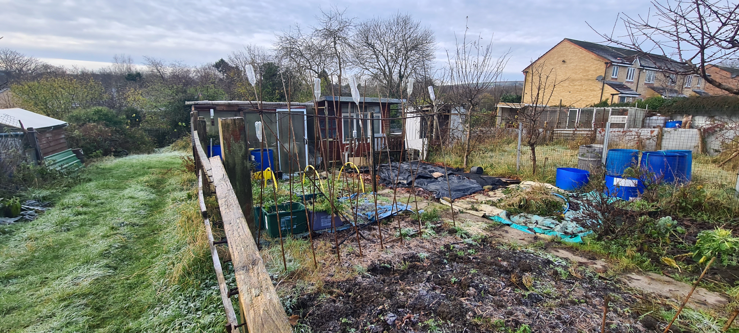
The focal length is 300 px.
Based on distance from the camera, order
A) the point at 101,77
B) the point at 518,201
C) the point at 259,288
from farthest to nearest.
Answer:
1. the point at 101,77
2. the point at 518,201
3. the point at 259,288

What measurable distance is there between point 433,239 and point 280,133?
5544 millimetres

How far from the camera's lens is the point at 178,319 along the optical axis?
224 cm

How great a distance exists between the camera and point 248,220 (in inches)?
94.4

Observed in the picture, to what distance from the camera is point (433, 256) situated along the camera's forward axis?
129 inches

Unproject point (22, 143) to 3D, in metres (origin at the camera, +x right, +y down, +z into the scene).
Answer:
(-7.13, -0.47, 6.25)

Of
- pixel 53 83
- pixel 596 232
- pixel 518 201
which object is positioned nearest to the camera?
pixel 596 232

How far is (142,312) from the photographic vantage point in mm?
2387

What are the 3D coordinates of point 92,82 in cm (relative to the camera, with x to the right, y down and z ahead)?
(-1295, -394, 1423)

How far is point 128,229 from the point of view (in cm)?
405

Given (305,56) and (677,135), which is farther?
(305,56)

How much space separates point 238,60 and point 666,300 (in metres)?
23.6

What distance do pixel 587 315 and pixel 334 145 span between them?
3.17m

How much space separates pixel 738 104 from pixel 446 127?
12.7 m

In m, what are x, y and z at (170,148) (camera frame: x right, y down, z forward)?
(-8.33, -0.75, 12.77)

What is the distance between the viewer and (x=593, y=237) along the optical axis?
12.2ft

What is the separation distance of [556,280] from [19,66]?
29843 millimetres

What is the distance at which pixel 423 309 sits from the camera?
2.39 meters

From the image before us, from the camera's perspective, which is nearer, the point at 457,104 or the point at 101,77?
the point at 457,104

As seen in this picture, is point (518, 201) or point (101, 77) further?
point (101, 77)

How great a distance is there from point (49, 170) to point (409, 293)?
25.7 feet

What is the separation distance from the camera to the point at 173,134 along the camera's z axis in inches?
551

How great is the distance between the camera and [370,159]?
4621mm
